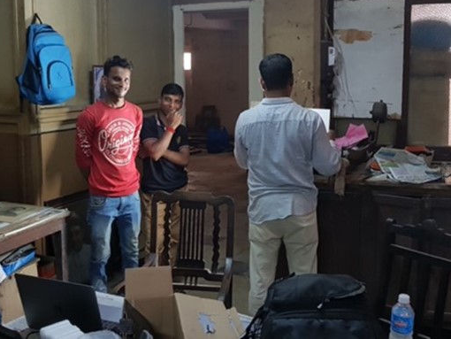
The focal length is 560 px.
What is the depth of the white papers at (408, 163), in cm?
288.5
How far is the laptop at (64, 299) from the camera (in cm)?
157.3
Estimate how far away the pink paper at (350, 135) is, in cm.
304.1
